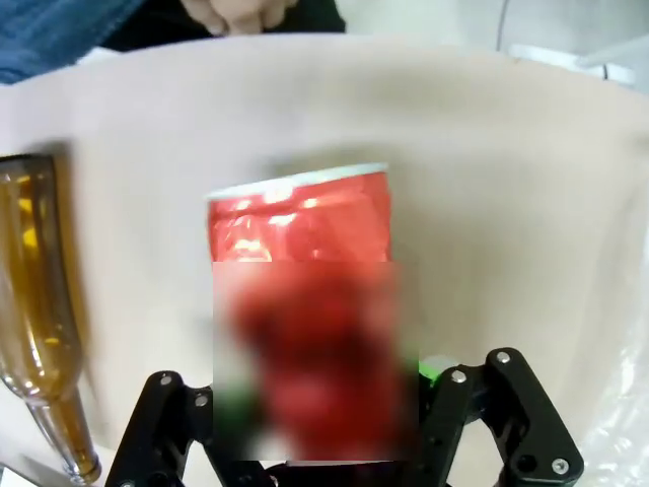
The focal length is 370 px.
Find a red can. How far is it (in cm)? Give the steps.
Pixel: (299, 219)
Opposite edges: (228, 319), (396, 310)
Apparent size = sqrt((396 - 228)^2 + (319 - 310)^2) = 168 px
Actual size: about 4.7 cm
Distance from the camera = focal length * actual size / apparent size = 370 * 4.7 / 168 = 10.4 cm
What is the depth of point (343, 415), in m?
0.094
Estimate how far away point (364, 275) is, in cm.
10.3
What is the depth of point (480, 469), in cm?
16.3
